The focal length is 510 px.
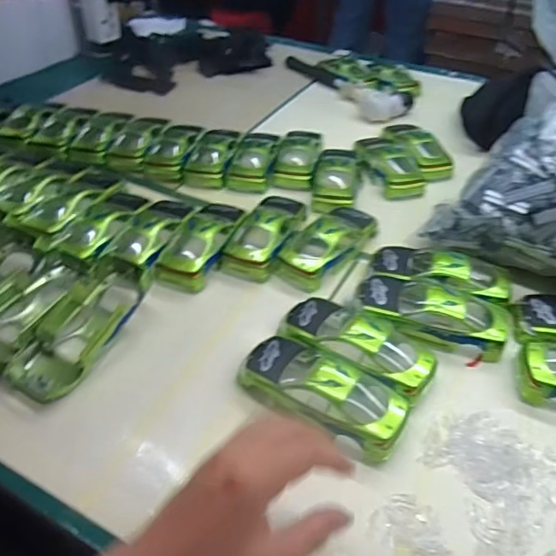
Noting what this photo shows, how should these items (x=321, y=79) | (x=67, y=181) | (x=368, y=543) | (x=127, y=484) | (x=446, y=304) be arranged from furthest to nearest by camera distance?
1. (x=321, y=79)
2. (x=67, y=181)
3. (x=446, y=304)
4. (x=127, y=484)
5. (x=368, y=543)

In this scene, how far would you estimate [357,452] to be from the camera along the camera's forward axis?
0.362 meters

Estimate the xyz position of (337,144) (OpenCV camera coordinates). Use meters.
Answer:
(0.083, -0.187, 0.711)

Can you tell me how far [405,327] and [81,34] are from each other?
80.5cm

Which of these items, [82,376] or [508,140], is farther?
[508,140]

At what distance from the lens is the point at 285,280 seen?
49.0cm

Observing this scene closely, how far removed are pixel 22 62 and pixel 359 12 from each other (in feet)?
4.763

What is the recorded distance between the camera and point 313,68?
0.867 m

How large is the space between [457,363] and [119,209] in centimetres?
36.5

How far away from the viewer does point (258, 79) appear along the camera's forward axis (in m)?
0.846

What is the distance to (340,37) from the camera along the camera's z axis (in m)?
1.975

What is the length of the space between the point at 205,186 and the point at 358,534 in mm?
420

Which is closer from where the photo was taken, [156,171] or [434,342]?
[434,342]

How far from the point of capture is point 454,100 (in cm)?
75.8

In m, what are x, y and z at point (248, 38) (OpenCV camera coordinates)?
(-0.051, -0.416, 0.883)

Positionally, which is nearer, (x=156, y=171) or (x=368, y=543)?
(x=368, y=543)

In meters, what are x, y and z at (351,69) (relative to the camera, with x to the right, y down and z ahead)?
(0.121, -0.346, 0.846)

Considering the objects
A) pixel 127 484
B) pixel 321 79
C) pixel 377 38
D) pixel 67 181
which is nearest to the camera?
pixel 127 484

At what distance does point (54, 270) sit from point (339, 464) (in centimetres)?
32.9

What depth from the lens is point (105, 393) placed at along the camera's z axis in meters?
0.399

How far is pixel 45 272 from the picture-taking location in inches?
18.31

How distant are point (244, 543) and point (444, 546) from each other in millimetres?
150

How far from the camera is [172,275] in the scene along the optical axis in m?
0.486
